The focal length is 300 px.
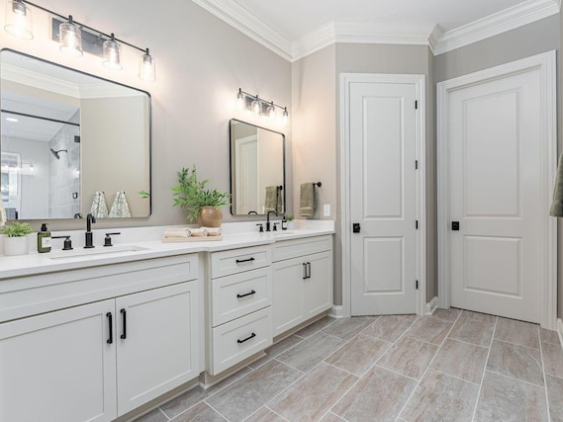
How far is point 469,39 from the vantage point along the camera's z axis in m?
2.92

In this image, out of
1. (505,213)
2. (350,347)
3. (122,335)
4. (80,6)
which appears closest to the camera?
(122,335)

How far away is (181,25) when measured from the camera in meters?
2.28

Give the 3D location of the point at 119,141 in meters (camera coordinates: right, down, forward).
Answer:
(-1.06, -0.45, 1.92)

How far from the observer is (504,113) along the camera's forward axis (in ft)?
9.17

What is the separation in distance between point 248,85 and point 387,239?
201 centimetres

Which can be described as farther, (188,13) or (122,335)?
(188,13)

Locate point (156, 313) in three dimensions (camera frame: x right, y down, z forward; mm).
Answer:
(-649, 535, 1539)

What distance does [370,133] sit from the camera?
114 inches

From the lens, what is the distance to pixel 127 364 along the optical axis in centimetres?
143

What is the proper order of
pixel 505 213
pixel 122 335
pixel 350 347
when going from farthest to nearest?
1. pixel 505 213
2. pixel 350 347
3. pixel 122 335

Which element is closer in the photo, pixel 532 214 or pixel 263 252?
pixel 263 252

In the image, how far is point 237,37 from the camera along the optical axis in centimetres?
272

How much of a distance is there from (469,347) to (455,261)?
3.44 ft

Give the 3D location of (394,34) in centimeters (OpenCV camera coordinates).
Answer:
(110, -173, 289)

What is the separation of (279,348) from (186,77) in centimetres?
223

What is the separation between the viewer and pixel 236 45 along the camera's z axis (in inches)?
107

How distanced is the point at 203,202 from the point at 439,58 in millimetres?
2861

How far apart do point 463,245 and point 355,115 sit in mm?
1734

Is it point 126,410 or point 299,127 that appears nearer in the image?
point 126,410

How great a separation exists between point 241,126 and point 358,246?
1.60 m

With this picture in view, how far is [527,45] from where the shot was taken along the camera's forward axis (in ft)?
8.69

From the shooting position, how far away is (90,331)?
4.30 ft
